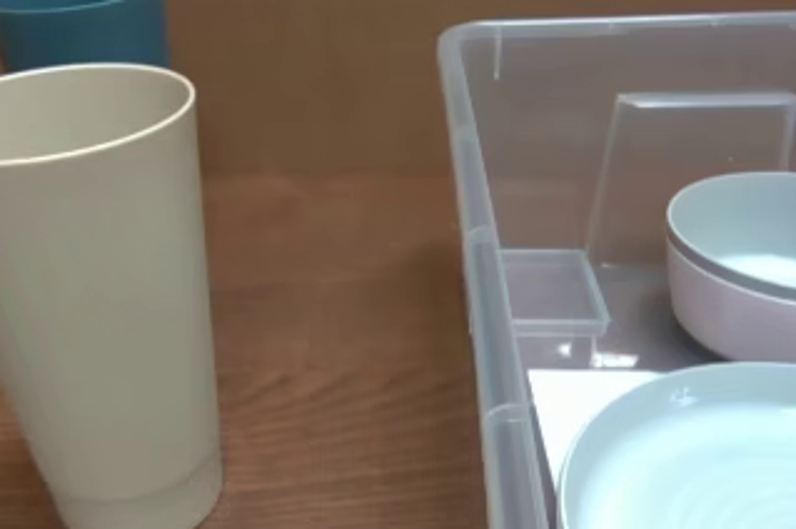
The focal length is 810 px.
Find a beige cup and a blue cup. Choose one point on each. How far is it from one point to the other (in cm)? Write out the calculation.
Beige cup: pixel (51, 203), depth ~ 22.1 cm
Blue cup: pixel (68, 18), depth ~ 36.8 cm
Offset in the image plane ~ 11.6 cm
Depth offset = 36.8 - 22.1 = 14.7 cm
Straight-line distance = sqrt(offset in the image plane**2 + depth offset**2) = sqrt(11.6**2 + 14.7**2) = 18.7 cm
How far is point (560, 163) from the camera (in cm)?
44.1
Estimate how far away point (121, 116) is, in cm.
28.4
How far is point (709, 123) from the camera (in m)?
0.419
